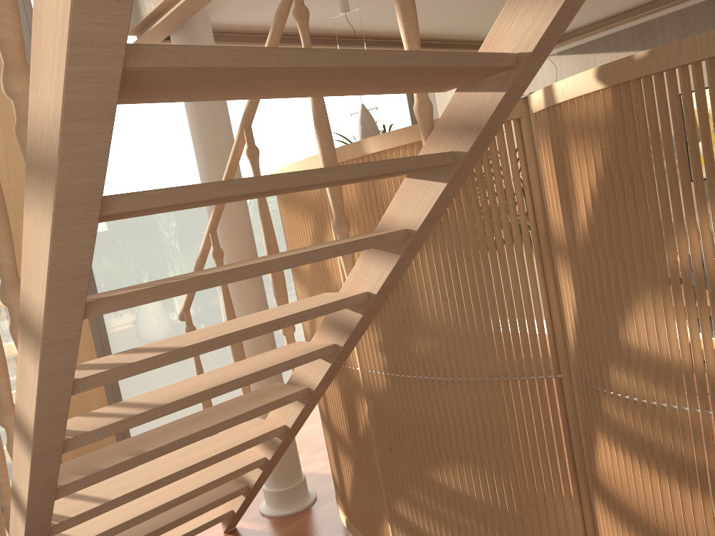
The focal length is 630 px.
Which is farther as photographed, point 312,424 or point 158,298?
point 312,424

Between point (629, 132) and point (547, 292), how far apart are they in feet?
1.79

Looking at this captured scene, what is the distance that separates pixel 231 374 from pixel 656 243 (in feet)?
3.96

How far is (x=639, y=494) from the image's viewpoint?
156 centimetres

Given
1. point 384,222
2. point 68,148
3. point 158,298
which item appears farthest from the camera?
point 384,222

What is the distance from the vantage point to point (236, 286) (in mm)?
3080

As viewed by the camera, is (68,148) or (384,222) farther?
(384,222)

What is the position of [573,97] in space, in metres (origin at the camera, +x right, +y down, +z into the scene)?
(0.51, -0.40, 1.47)

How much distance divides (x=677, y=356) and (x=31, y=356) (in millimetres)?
1348

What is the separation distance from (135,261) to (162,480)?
2718mm

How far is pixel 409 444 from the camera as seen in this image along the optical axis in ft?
7.01

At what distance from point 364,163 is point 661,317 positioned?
2.45 ft

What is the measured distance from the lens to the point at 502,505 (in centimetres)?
193

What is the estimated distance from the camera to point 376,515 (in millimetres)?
2390

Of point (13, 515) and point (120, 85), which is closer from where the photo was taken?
point (120, 85)

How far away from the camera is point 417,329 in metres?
2.01

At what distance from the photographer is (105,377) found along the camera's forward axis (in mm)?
1386

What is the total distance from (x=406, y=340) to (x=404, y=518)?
2.24ft

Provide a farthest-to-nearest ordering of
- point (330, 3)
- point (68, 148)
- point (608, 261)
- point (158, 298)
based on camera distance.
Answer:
point (330, 3) > point (608, 261) > point (158, 298) > point (68, 148)

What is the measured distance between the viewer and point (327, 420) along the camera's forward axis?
265 cm

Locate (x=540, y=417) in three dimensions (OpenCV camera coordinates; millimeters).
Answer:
(531, 435, 1834)

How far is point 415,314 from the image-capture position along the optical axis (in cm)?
200

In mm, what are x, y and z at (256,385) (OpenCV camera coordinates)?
(-498, 581, 3127)
